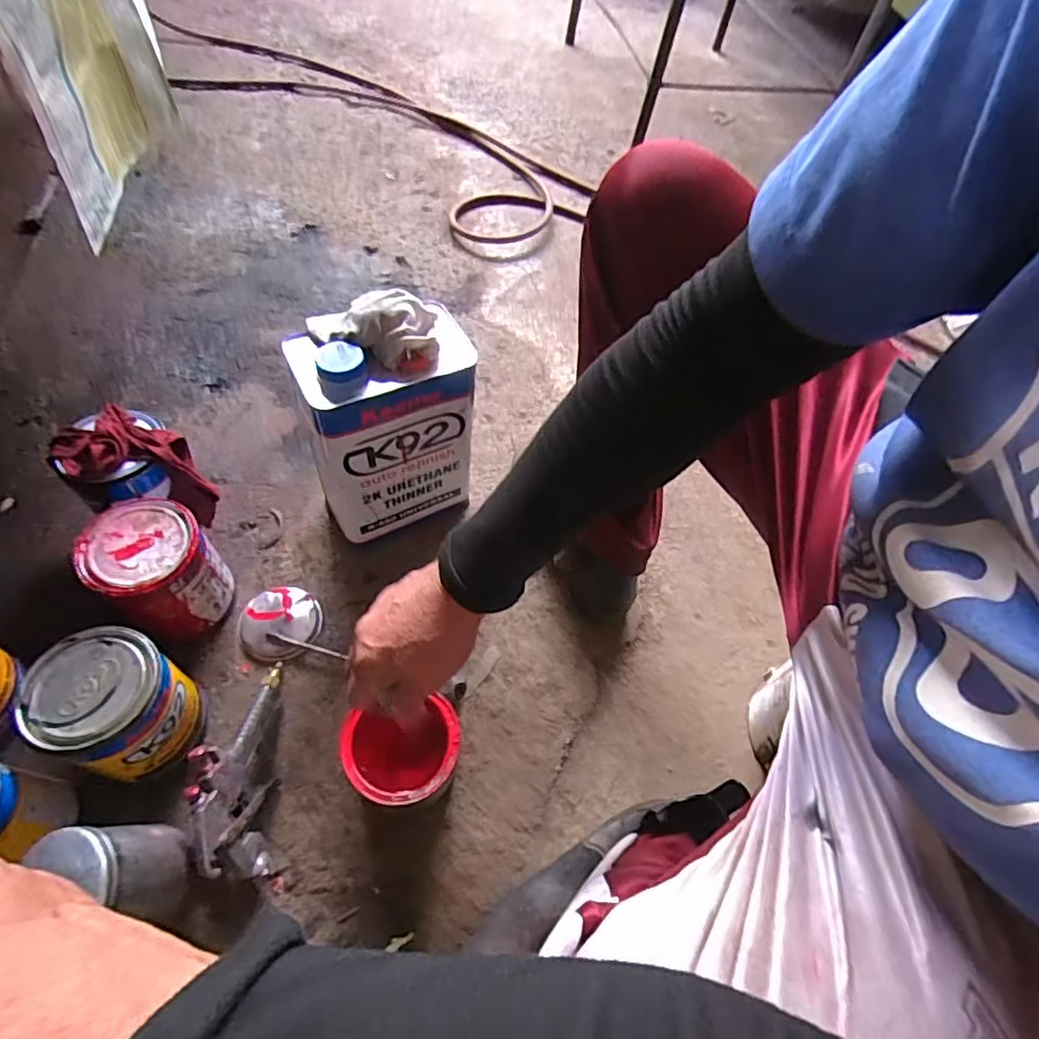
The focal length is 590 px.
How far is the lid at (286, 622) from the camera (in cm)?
65.8
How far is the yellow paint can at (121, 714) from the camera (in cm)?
53.8
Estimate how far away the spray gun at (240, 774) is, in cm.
54.0
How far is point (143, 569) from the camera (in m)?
0.56
